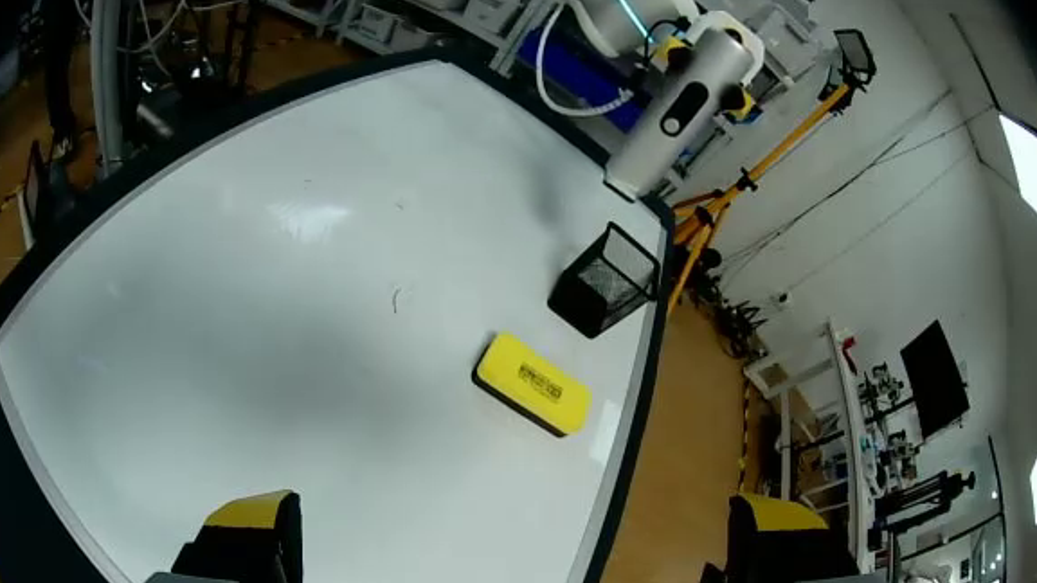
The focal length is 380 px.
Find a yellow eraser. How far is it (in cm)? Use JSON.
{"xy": [515, 373], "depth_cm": 33.1}
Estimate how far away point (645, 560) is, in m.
1.243
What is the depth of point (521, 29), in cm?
146.9
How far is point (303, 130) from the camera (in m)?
0.364
